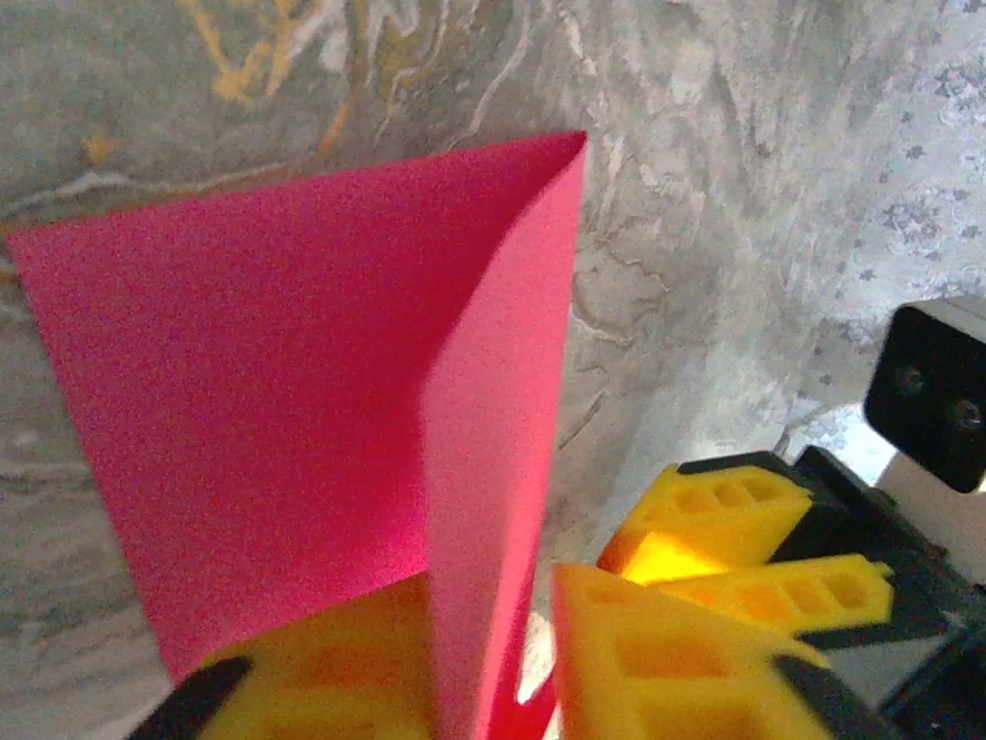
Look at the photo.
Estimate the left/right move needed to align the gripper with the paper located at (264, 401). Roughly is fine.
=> 0.03 metres left.
